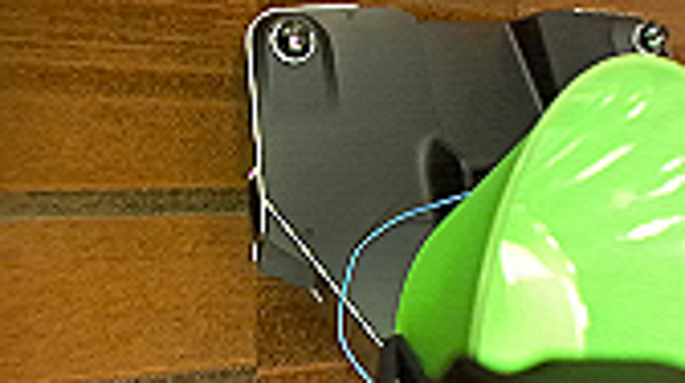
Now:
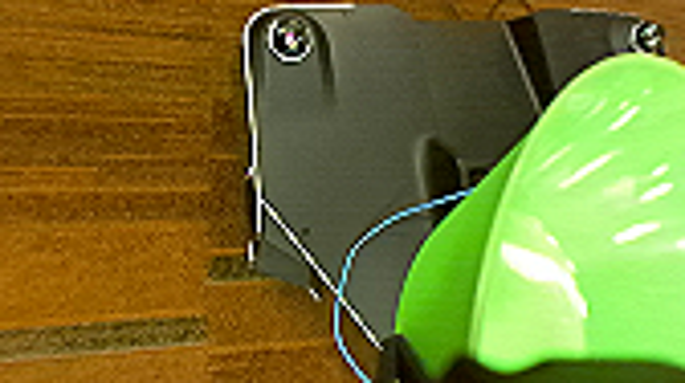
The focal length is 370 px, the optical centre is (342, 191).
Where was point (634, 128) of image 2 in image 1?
moved
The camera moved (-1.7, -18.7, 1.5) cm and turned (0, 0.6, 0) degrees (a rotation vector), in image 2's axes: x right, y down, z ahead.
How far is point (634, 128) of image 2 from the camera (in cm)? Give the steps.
Match in image 1: it moved, so can't triangulate
Estimated depth ~ 16.0 cm
